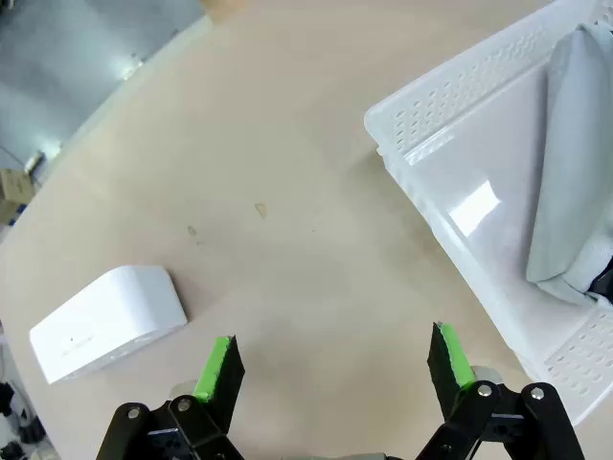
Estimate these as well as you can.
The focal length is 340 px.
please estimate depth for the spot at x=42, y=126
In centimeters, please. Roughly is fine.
137
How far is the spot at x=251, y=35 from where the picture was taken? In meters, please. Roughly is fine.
0.28
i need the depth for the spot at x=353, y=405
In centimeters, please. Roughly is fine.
23
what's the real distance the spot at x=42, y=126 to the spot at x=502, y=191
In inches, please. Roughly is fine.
81
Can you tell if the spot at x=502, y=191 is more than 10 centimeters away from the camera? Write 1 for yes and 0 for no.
1
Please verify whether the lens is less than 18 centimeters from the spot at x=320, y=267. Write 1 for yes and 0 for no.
0
